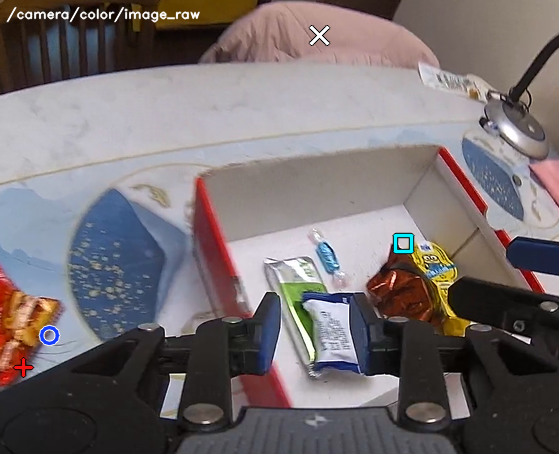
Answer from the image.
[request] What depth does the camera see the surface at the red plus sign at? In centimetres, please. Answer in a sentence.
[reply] The scene depth at the surface at the red plus sign is 26.2cm.
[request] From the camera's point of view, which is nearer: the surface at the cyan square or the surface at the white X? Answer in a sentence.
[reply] Looking at the surface at the cyan square and the surface at the white X, the camera sits closer to the surface at the cyan square.
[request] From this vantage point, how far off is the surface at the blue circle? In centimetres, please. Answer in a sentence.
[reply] The camera is separated from the surface at the blue circle by 28.7cm.
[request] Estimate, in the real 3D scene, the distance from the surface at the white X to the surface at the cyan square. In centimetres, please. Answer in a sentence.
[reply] distance from the surface at the white X to the surface at the cyan square is roughly 54.2cm
